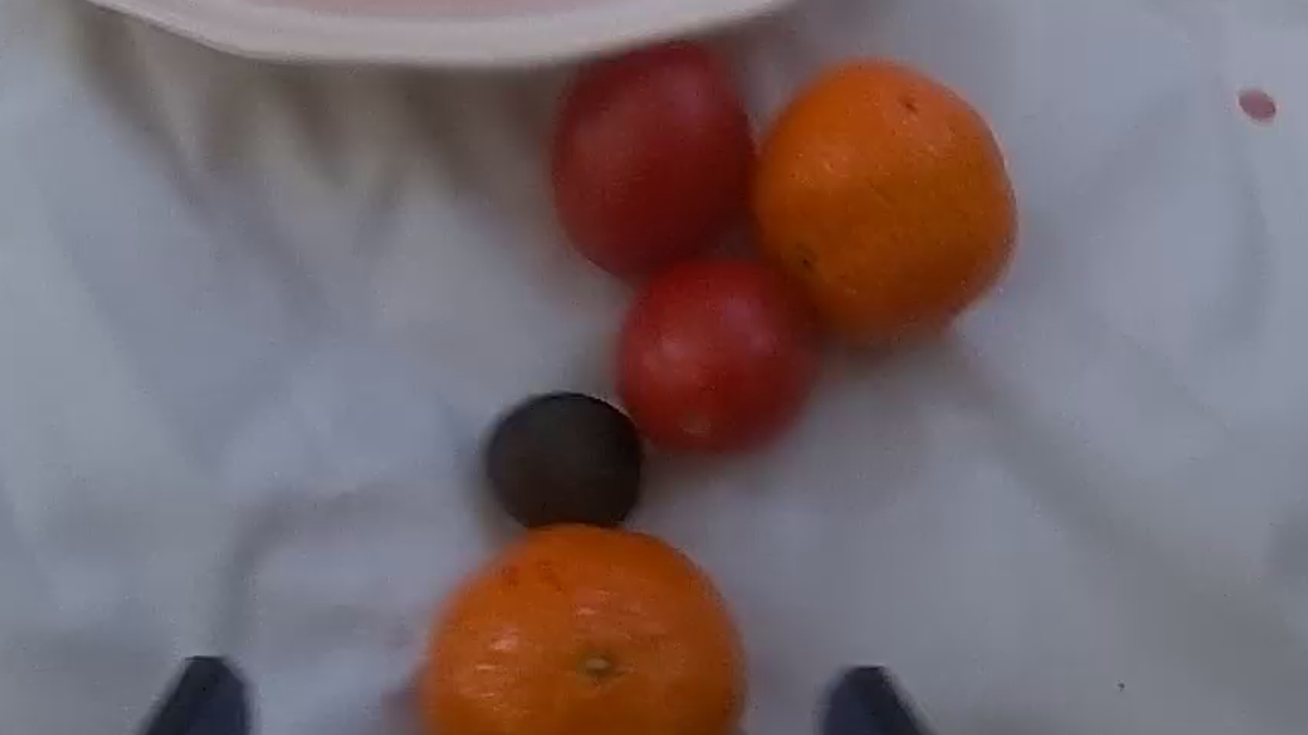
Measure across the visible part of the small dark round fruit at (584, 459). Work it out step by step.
Real span ≈ 2.3 cm
Opposite edges: (485, 461), (642, 458)
Apparent span = √((642 − 485)² + (461 − 458)²) = 157 px
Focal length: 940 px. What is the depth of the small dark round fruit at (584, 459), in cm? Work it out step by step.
Depth = focal length × real span / apparent span = 940 × 2.3 / 157 = 13.8 cm
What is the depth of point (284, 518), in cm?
13.4
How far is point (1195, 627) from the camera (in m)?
0.130
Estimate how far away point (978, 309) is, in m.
0.148
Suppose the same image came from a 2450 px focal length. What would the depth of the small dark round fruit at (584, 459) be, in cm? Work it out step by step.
Depth = focal length × real span / apparent span = 2450 × 2.3 / 157 = 35.9 cm
